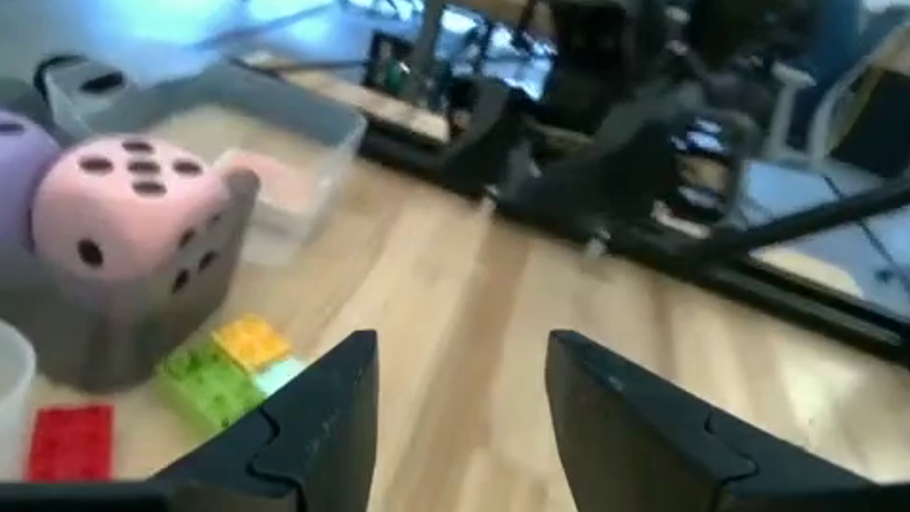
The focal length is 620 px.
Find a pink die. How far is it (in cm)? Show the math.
Position in the image: (130, 197)
Opposite edges: (51, 172), (191, 242)
Size in pixels = √((191 − 51)² + (242 − 172)²) = 157 px
Actual size ≈ 8.0 cm
Depth = focal length × actual size ÷ size in pixels = 620 × 8.0 ÷ 157 = 31.6 cm
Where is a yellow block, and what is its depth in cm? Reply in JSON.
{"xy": [248, 339], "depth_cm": 34.7}
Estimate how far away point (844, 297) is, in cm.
60.4
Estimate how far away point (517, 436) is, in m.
0.368
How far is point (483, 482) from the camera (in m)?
0.333
